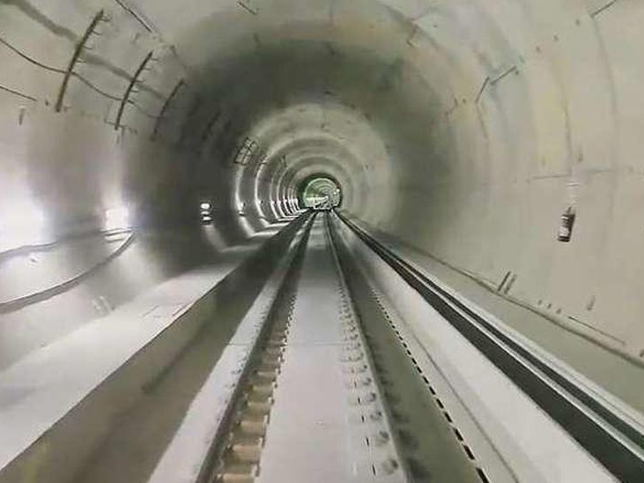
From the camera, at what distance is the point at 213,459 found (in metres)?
5.63

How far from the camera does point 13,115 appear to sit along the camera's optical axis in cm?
727

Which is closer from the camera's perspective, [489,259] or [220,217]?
[489,259]

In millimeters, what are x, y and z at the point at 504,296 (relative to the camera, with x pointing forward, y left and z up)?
(9762, -1852, -559)

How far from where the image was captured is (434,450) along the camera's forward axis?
593 centimetres

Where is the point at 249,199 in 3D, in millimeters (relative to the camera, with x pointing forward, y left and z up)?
(30707, 2293, 1330)

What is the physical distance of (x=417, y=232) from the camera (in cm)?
1825

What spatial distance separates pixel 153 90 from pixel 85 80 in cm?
291

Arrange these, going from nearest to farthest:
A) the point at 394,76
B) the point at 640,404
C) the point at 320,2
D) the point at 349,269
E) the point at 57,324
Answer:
the point at 640,404 < the point at 57,324 < the point at 320,2 < the point at 394,76 < the point at 349,269

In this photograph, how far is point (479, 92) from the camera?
10281mm

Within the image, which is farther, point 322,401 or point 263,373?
point 263,373

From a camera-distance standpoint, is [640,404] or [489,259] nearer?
[640,404]

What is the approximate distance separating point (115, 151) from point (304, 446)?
6.01 m

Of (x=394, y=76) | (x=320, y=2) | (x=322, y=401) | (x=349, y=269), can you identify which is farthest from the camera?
(x=349, y=269)

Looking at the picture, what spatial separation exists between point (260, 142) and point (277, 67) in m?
10.4

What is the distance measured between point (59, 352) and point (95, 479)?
2.38 metres

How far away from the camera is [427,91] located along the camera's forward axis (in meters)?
13.1

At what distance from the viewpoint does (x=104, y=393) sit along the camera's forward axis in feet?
20.7

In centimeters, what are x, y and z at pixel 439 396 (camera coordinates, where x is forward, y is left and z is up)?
(725, -88, -117)

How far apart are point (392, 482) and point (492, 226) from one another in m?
6.07

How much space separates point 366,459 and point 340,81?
12.1 metres

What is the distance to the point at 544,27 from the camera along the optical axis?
282 inches

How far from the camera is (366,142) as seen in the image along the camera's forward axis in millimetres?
25420
